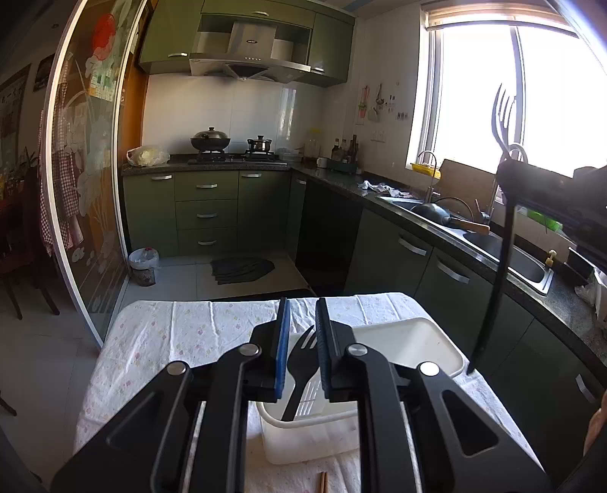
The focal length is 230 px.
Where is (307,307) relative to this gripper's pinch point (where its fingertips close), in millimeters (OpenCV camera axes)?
(10, 71, 279)

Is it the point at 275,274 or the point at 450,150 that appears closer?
the point at 450,150

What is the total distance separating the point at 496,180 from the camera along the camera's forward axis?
2.346 ft

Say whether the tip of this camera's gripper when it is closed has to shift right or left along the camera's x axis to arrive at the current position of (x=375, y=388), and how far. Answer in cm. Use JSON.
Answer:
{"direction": "right", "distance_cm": 2.2}

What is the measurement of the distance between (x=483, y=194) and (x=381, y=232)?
0.587 meters

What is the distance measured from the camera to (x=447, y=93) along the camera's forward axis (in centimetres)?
104.6

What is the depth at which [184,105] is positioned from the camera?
1580 mm

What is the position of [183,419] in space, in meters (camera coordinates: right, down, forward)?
(-0.035, 0.051, 0.049)

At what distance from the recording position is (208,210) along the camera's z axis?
63.05 inches

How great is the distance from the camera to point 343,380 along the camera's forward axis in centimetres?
6.8

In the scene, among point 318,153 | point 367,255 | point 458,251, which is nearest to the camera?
point 458,251

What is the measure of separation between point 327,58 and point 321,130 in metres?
0.757

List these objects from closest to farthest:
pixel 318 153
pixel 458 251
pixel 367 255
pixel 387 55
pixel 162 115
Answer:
pixel 458 251 → pixel 367 255 → pixel 387 55 → pixel 162 115 → pixel 318 153

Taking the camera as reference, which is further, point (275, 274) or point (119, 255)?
point (275, 274)

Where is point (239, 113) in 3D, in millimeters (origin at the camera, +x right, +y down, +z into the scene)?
(-562, -1229, 1816)

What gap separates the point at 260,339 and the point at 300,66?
6.407ft

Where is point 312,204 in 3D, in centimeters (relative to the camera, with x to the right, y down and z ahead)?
(6.8, -27.5, 143.5)

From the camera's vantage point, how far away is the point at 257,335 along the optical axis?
9.1cm

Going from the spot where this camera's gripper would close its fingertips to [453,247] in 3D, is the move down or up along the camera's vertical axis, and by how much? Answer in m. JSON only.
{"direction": "up", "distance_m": 0.039}

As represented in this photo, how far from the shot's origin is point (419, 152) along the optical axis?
4.457 feet

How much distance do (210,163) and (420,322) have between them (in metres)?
1.681

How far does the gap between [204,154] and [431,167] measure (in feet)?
5.356

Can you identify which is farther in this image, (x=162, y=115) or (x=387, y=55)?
(x=162, y=115)

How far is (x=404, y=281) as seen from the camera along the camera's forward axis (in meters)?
0.790

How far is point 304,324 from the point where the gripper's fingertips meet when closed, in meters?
0.256

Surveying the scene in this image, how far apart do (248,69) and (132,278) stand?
6.070 feet

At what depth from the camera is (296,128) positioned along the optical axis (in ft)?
6.863
